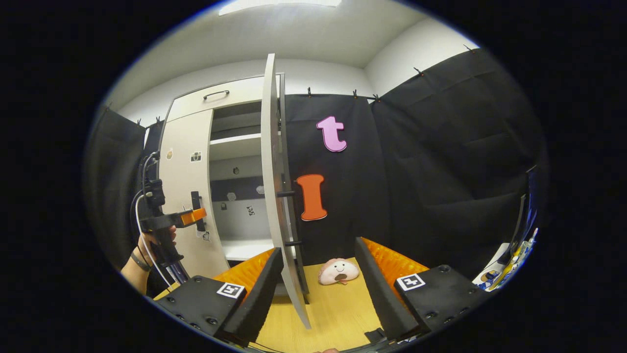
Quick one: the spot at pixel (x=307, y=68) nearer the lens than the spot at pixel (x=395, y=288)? No
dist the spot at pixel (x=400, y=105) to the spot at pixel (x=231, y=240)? 131 cm
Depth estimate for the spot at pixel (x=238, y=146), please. 50 cm
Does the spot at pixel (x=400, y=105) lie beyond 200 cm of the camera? No
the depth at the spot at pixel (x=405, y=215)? 82 cm
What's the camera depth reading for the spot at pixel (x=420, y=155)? 74 cm
